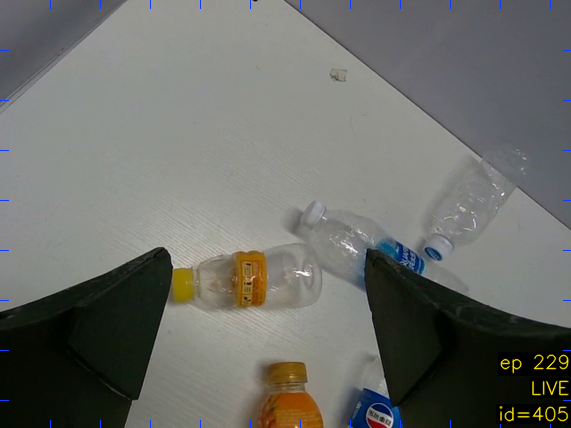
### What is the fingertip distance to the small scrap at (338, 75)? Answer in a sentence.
The small scrap at (338, 75) lies roughly 42.7 centimeters from the fingertips.

